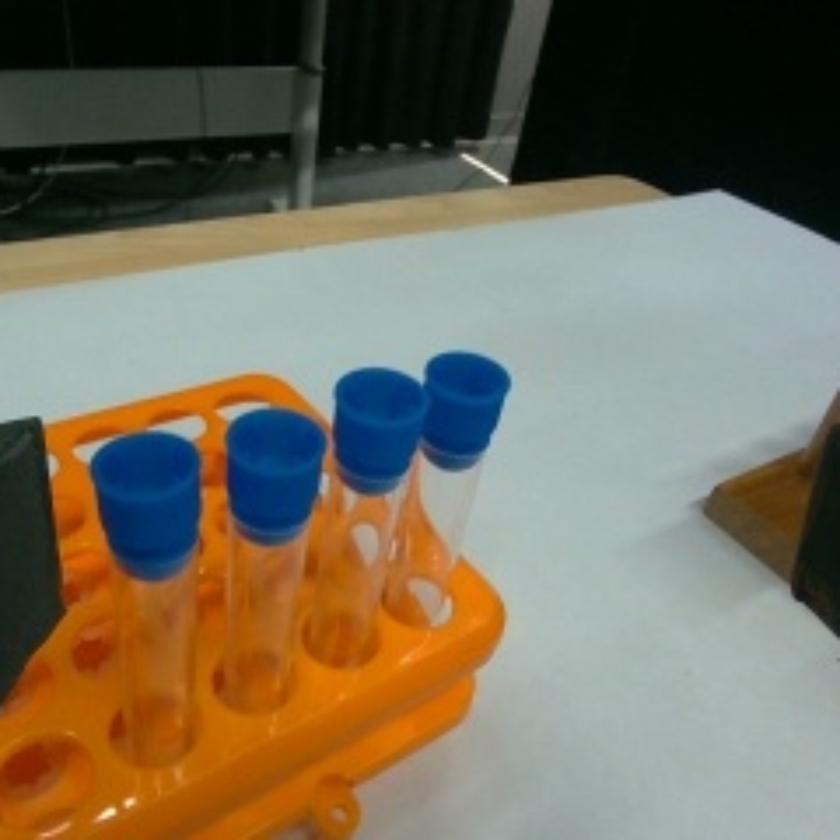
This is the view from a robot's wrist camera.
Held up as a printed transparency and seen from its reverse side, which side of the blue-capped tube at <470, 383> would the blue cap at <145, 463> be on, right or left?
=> right
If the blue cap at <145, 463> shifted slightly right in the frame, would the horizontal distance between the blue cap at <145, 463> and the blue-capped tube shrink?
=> yes
